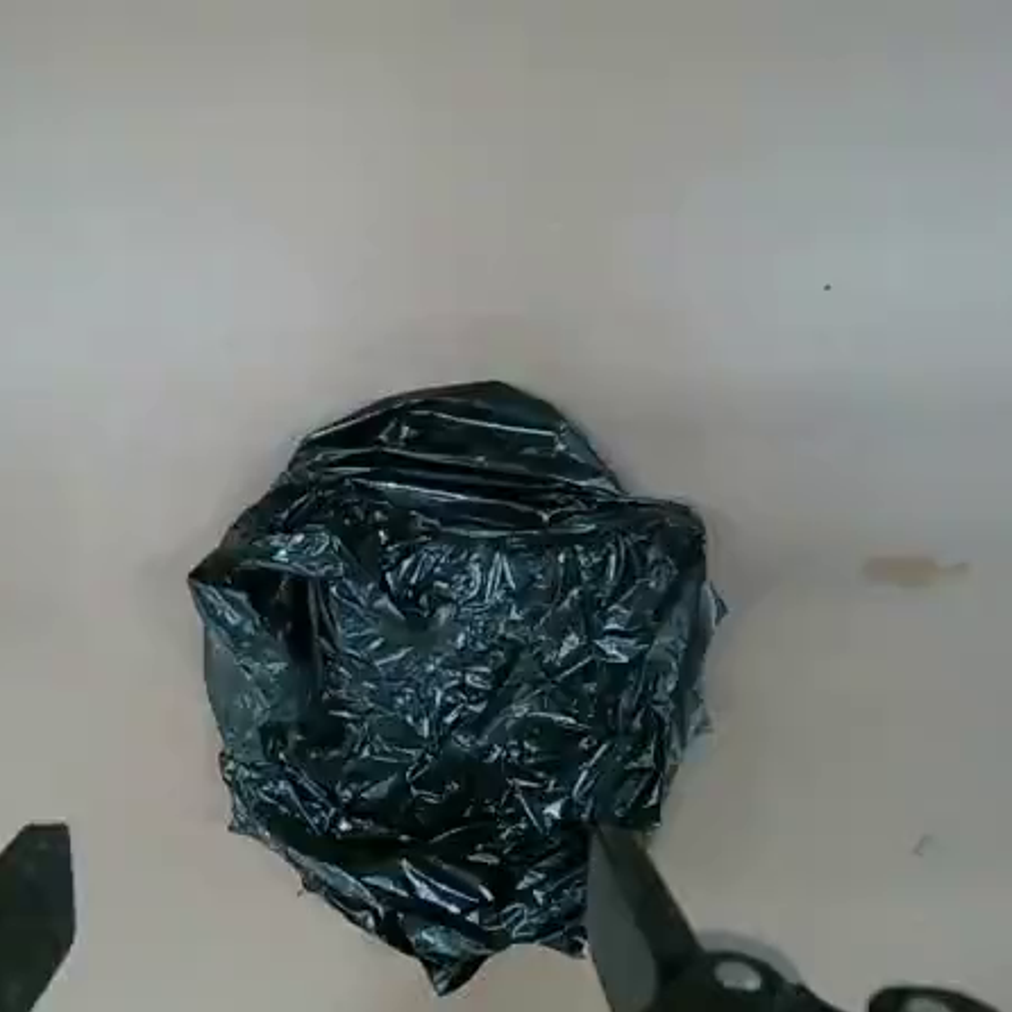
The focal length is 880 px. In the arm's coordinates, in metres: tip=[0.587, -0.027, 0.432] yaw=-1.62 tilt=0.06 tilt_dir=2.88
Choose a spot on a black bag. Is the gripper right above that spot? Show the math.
Black bag: at (461, 629)
Spot straight below the gripper: (389, 516)
Gap right in the image ~ 0.047 m
Gap up in the image ~ -0.080 m
Image right, in the arm's axes = (cos(yaw), sin(yaw)) = (cos(-1.62), sin(-1.62)) = (-0.049, -0.999)
Image up, in the arm's axes = (-sin(yaw), cos(yaw)) = (0.999, -0.049)
Move = gap right * image right + gap up * image up = 0.047 * (-0.049, -0.999) + (-0.080) * (0.999, -0.049) = (-0.082, -0.043) m
New position = tip + move = (0.587, -0.027) + (-0.082, -0.043) = (0.505, -0.070) m
Distance to move = sqrt((-0.082)**2 + (-0.043)**2) = 0.093 m
Lined up (within 0.02 m)? 0.093 >= 0.02, so no
